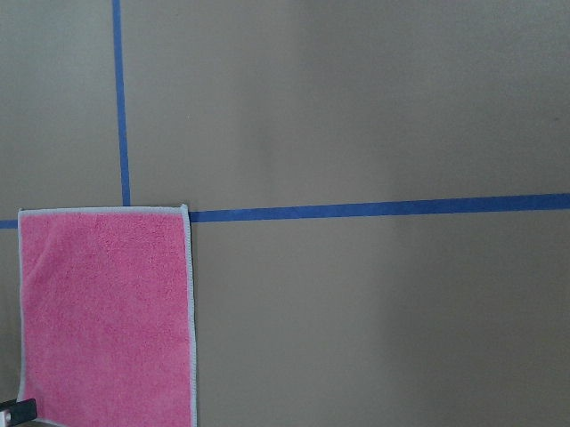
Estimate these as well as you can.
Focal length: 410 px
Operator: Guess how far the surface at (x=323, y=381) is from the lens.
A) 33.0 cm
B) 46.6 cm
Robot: A)
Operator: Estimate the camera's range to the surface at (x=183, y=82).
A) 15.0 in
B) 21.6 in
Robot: A)
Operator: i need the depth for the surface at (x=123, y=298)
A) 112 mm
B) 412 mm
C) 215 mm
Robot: B)
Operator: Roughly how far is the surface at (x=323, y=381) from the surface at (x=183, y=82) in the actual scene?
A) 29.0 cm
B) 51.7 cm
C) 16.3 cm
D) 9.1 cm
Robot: A)
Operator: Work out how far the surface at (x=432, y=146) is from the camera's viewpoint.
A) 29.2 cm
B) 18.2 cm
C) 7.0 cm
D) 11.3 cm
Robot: A)
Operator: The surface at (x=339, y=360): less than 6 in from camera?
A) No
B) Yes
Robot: A)
